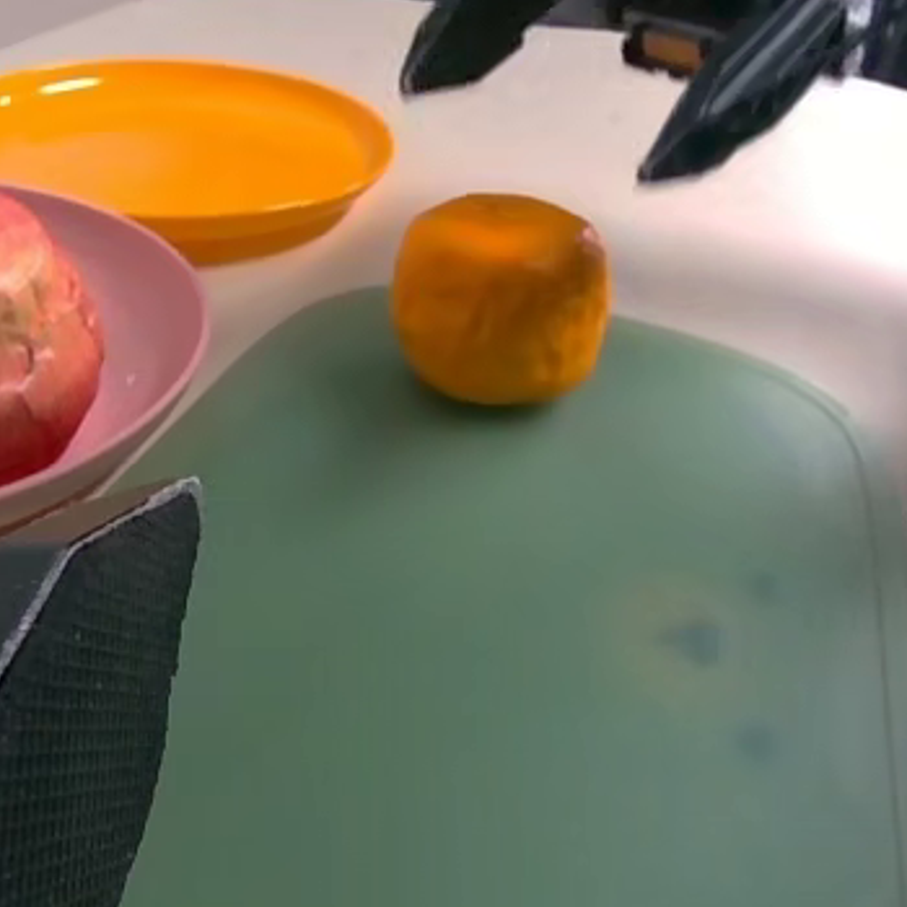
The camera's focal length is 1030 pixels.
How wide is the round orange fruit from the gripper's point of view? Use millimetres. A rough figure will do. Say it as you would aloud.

Sixty-seven millimetres

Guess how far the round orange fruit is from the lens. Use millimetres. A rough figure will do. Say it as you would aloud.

Two hundred ninety-six millimetres

